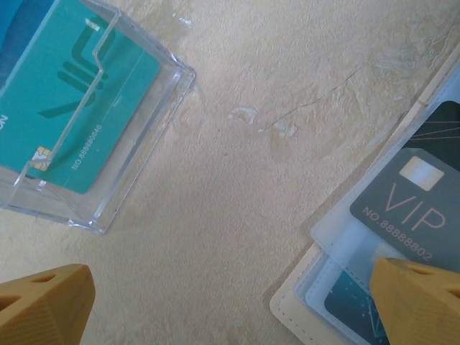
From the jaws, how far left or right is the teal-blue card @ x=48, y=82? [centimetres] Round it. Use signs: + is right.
-9

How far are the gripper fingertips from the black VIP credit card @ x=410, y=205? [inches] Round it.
3

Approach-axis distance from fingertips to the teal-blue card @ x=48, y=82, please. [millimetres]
70

